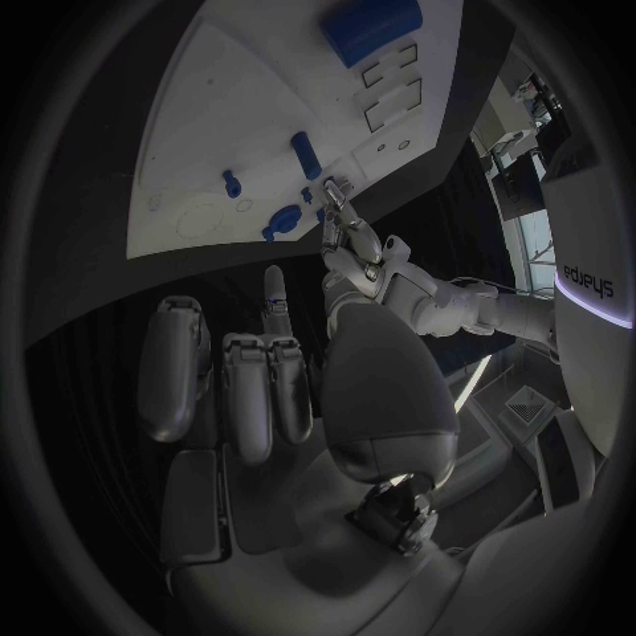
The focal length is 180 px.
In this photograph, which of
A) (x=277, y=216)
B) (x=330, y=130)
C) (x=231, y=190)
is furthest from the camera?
(x=277, y=216)

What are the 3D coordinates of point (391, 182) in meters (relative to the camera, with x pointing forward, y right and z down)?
(0.375, 0.197, -0.273)

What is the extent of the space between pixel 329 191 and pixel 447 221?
1324mm

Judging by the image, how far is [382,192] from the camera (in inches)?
16.46

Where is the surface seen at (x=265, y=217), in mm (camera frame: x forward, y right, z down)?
(280, -81, -136)

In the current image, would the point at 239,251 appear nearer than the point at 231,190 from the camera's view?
No

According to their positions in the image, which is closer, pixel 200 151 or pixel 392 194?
pixel 200 151

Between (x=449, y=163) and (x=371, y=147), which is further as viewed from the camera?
(x=449, y=163)

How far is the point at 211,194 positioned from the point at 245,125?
8.7 cm

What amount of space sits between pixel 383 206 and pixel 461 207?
3.313 ft

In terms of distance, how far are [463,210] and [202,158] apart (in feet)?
5.11

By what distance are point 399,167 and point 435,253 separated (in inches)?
40.35

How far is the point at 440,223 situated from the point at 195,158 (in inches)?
58.65

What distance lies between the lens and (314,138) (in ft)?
0.48

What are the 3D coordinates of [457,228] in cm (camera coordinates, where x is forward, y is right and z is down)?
(101.0, 108.2, -53.1)

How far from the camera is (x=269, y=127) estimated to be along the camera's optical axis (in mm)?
114

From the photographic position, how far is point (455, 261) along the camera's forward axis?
1.06 metres

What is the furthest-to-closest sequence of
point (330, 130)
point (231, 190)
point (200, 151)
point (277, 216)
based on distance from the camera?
point (277, 216)
point (330, 130)
point (231, 190)
point (200, 151)

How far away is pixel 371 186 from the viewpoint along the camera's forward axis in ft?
1.17

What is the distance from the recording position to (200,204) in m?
0.17

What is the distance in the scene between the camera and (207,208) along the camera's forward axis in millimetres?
178

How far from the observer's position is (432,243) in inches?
42.05

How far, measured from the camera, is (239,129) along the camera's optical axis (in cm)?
10.0
